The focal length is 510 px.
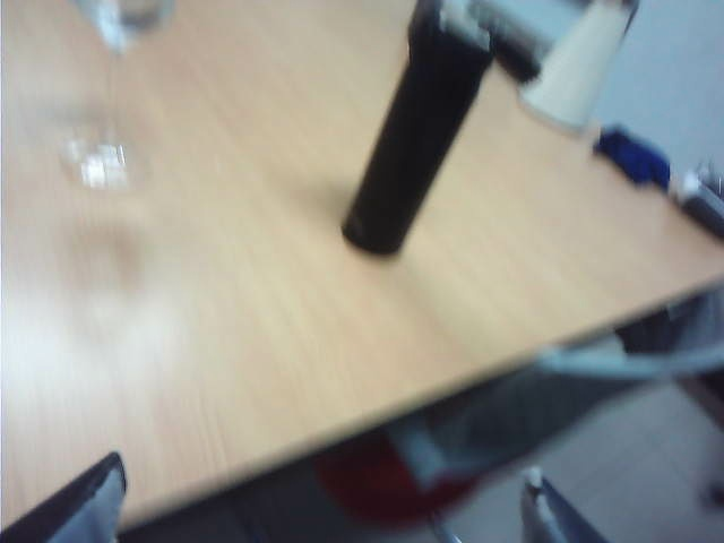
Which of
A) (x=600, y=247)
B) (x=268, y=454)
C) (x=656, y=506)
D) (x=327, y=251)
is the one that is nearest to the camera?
(x=268, y=454)

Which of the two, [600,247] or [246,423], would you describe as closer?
[246,423]

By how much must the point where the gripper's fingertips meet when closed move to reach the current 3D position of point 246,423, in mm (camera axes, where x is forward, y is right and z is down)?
(223, -68, 55)

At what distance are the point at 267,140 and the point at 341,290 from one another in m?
0.236

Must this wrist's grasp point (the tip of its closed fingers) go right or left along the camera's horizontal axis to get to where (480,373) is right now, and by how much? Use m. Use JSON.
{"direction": "right", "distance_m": 0.100}

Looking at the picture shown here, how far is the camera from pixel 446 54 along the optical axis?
0.366m

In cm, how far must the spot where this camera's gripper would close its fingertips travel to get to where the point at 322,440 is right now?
24.6

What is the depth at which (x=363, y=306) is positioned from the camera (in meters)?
0.439

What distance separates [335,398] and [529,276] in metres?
0.316

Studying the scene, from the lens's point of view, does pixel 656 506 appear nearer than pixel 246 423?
No

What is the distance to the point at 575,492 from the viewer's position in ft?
4.190

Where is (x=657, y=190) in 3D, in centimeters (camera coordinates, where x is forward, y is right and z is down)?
(101.5, 56.3, -16.2)

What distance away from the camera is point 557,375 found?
1.323 feet

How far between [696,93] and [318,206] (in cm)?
104.4

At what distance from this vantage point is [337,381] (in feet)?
1.207

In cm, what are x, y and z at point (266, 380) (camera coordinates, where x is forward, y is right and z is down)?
(34.6, -7.1, 7.3)

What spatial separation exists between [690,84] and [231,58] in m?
1.009

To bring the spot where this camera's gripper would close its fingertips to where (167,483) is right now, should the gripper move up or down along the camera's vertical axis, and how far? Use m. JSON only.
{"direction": "down", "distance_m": 0.074}

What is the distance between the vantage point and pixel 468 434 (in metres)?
0.485

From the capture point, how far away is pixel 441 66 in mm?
370

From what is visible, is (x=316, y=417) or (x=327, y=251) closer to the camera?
(x=316, y=417)

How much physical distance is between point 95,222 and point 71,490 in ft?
1.181

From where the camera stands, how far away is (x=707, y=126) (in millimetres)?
1149

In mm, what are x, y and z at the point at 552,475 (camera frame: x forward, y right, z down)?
(1290, 452, 507)

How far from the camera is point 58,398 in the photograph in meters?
0.287

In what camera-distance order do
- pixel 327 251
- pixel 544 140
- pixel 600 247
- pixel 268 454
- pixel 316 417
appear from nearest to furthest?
pixel 268 454, pixel 316 417, pixel 327 251, pixel 600 247, pixel 544 140

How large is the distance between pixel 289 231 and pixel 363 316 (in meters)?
0.113
